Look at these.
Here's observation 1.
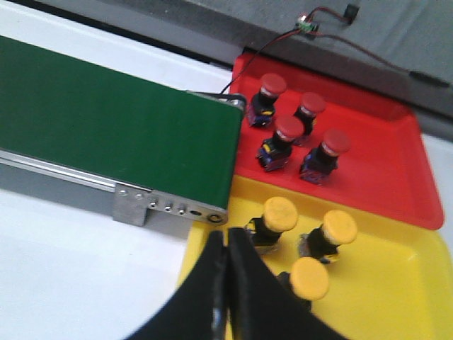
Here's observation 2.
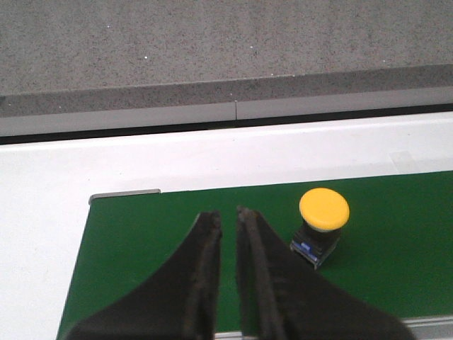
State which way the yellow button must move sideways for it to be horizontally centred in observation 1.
left
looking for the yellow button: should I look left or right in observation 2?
right
